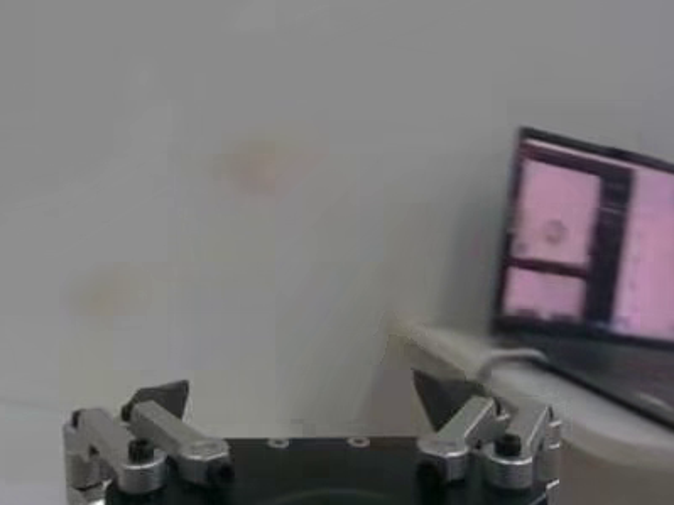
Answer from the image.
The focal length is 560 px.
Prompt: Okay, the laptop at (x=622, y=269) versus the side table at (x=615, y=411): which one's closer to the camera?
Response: The side table is closer to the camera.

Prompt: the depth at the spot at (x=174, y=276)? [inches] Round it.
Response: Looks like 26 in.

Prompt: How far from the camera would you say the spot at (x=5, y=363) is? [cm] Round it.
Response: Depth: 60 cm.

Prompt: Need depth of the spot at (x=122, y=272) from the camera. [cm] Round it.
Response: 63 cm or so.

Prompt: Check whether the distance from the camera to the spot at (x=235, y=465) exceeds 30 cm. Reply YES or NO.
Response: NO

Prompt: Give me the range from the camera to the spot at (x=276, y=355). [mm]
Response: Roughly 700 mm from the viewpoint.

